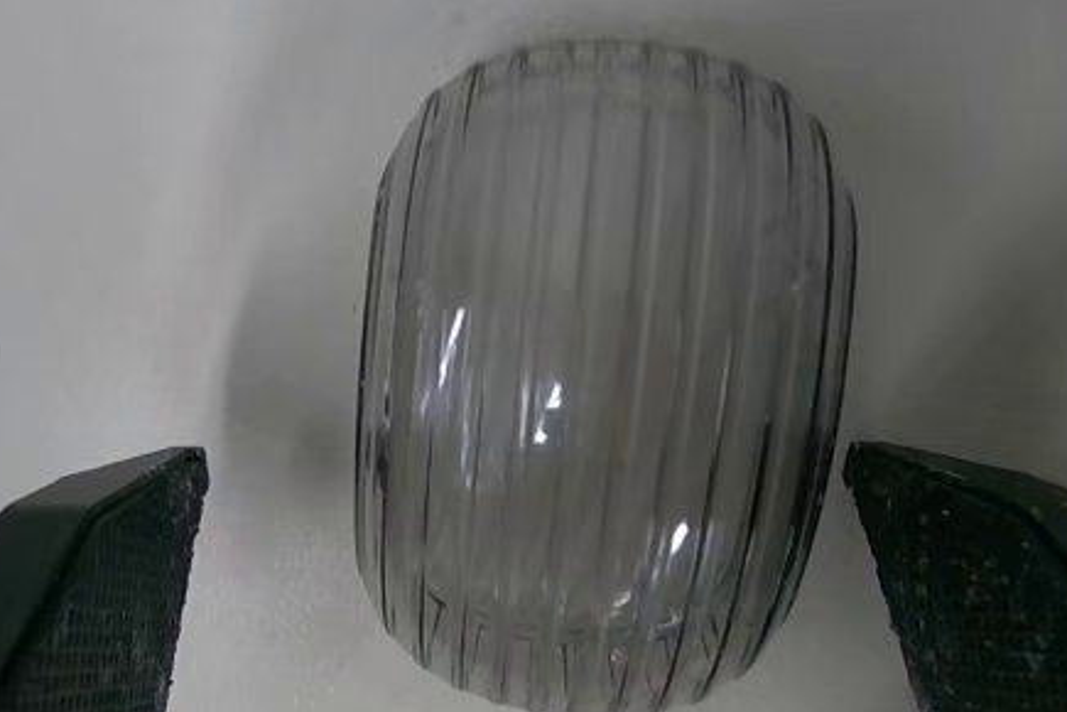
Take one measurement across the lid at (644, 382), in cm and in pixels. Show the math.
True size ≈ 4.3 cm
Endpoints: (361, 353), (839, 402)
Apparent size = √((839 − 361)² + (402 − 353)²) = 481 px
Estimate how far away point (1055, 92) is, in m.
0.084
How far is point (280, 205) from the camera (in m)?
0.101
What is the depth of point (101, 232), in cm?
10.6
